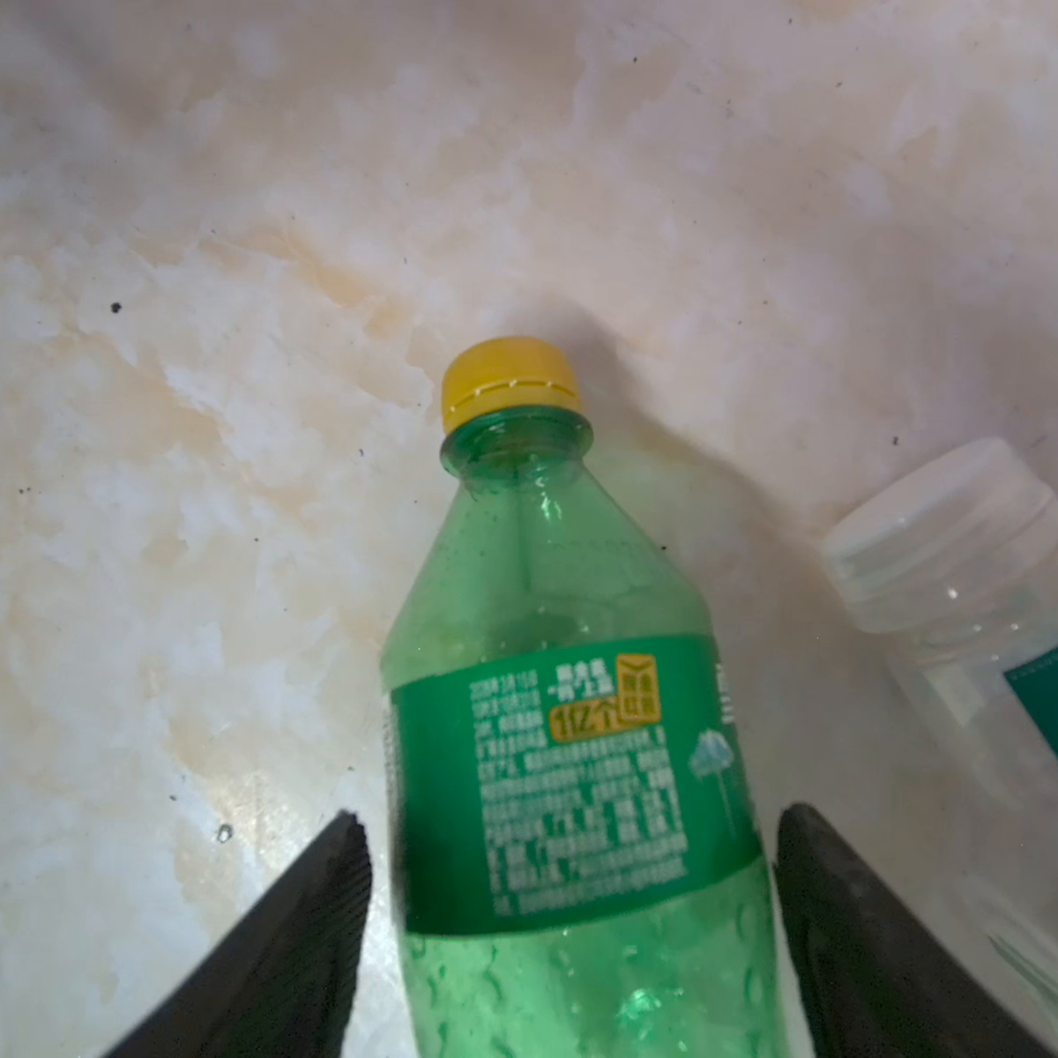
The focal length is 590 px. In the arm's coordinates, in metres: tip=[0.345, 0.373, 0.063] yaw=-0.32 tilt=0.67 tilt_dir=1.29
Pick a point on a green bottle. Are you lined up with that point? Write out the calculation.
Green bottle: at (579, 857)
Where the gripper would land if lowered straight down: (563, 840)
Error right in the image ~ 0.003 m
Error up in the image ~ 0.004 m
Image right, in the arm's axes = (cos(yaw), sin(yaw)) = (cos(-0.32), sin(-0.32)) = (0.949, -0.315)
Image up, in the arm's axes = (-sin(yaw), cos(yaw)) = (0.315, 0.949)
Move = error right * image right + error up * image up = 0.003 * (0.949, -0.315) + 0.004 * (0.315, 0.949) = (0.004, 0.003) m
New position = tip + move = (0.345, 0.373) + (0.004, 0.003) = (0.349, 0.376) m
Distance to move = sqrt(0.004**2 + 0.003**2) = 0.005 m
Lined up (within 0.02 m)? 0.005 < 0.02, so yes
